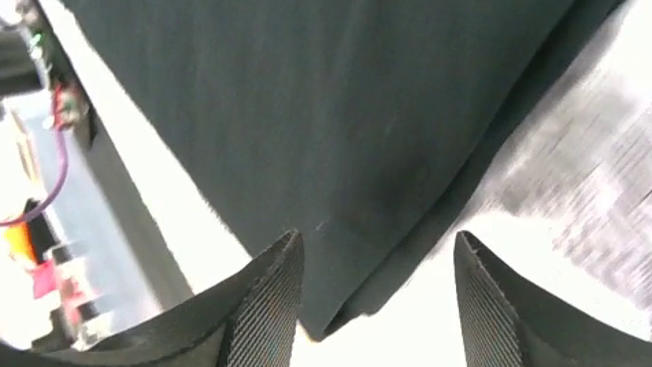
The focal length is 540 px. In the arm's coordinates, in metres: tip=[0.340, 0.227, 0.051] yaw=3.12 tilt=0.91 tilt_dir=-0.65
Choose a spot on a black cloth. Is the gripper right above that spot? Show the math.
Black cloth: at (334, 17)
Going straight down, the gripper lands at: (444, 211)
Error right in the image ≈ -0.041 m
Error up in the image ≈ 0.056 m
Image right, in the arm's axes = (cos(yaw), sin(yaw)) = (cos(3.12), sin(3.12)) = (-1.000, 0.022)
Image up, in the arm's axes = (-sin(yaw), cos(yaw)) = (-0.022, -1.000)
Move = error right · image right + error up · image up = -0.041 · (-1.000, 0.022) + 0.056 · (-0.022, -1.000) = (0.040, -0.057) m
Target = tip + move = (0.340, 0.227) + (0.040, -0.057) = (0.380, 0.170) m
Distance to move = √(0.040² + (-0.057)²) = 0.070 m
Lined up (within 0.02 m)? 0.070 ≥ 0.02, so no
